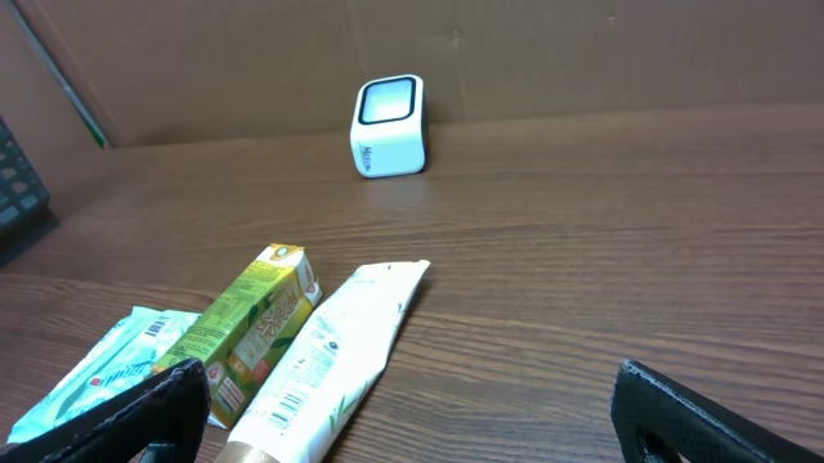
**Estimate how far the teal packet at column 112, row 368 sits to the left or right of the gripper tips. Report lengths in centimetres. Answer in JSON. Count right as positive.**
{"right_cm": -22.8}

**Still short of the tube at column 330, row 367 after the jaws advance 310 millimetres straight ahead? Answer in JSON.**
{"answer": false}

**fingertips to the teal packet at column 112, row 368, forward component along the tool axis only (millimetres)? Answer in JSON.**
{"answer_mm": 171}

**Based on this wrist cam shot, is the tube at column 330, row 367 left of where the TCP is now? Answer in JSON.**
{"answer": true}

